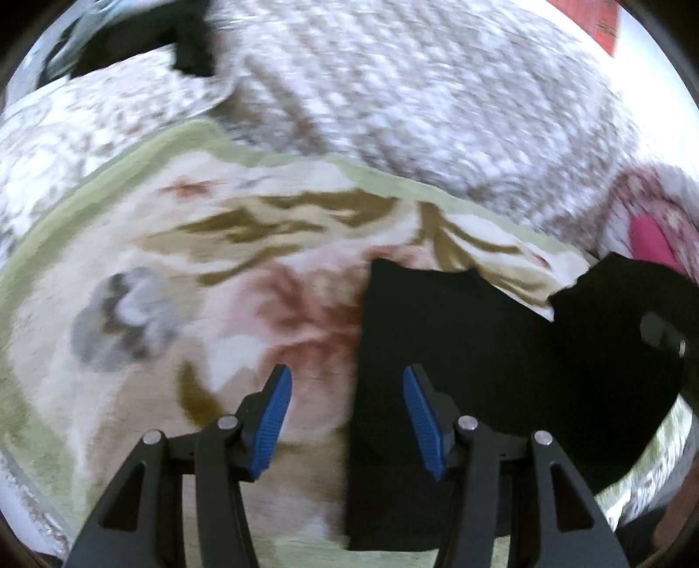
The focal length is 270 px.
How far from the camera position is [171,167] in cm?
23.4

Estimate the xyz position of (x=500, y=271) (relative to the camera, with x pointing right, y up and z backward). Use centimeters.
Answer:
(19.4, 3.5, -29.5)

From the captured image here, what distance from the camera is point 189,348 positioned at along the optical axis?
0.443ft

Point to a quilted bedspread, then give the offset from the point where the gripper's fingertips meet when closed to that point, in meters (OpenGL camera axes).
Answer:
(415, 101), offset (0.112, 0.352, -0.202)

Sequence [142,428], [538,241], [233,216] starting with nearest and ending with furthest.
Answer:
[142,428] < [233,216] < [538,241]

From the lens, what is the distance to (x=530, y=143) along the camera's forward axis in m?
0.33

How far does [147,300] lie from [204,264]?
53 mm

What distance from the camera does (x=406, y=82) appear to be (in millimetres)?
317

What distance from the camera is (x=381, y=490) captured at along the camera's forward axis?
11.5cm

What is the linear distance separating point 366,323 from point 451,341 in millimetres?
64

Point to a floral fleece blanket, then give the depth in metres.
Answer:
(183,279), 0.163 metres

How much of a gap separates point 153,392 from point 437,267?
27.7 cm

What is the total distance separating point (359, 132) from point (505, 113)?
26.7 cm

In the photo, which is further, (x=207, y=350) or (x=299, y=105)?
(x=299, y=105)

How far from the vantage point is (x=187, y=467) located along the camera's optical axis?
62mm

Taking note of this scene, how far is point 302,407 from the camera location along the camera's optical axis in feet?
0.49

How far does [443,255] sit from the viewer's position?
0.30m

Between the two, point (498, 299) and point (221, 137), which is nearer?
point (498, 299)

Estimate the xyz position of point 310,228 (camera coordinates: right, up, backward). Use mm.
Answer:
(-32, 65, -239)
